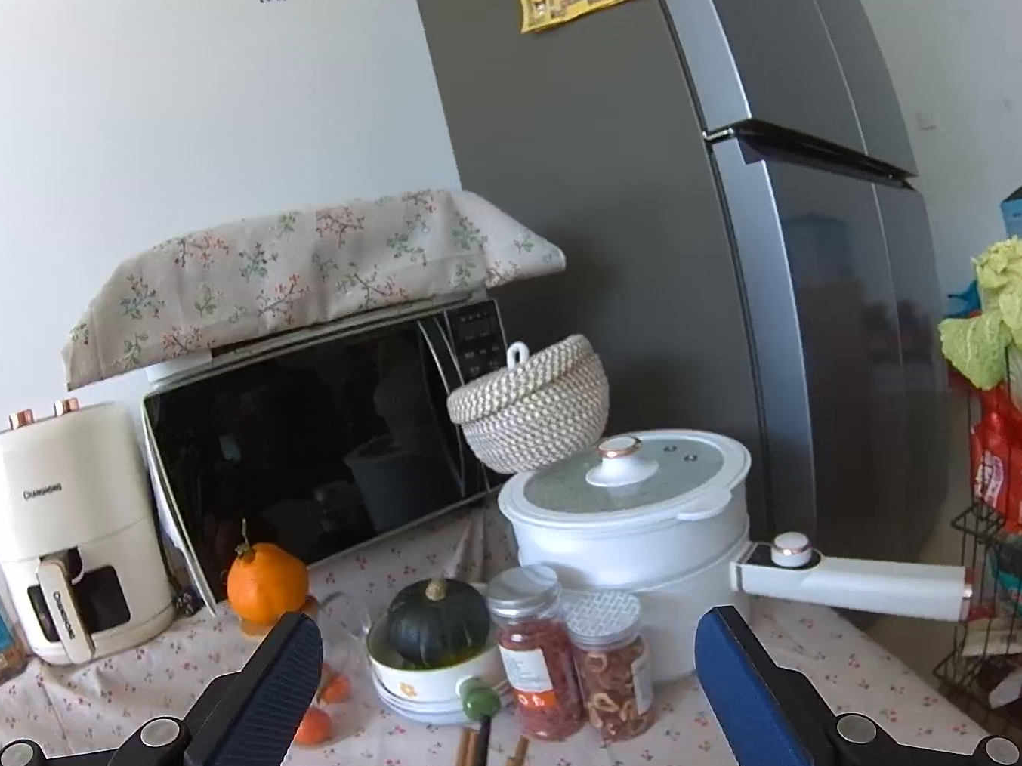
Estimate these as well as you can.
Suppose the image were accidentally flipped top-to-bottom. On which side of centre would the microwave at pixel [319, 438] then be, right or left?
Answer:
left
Stitching this image onto the left end of a panorama, would the grey fridge at pixel [705, 138] sit nearer the stitch line than the far edge?
Answer:
yes
Poking the grey fridge at pixel [705, 138] so it moves away from the image's vertical centre line: left or right side?
Answer:
left
Pushing the microwave at pixel [319, 438] rightward: does that bring it nearer the image centre?
Answer:
yes
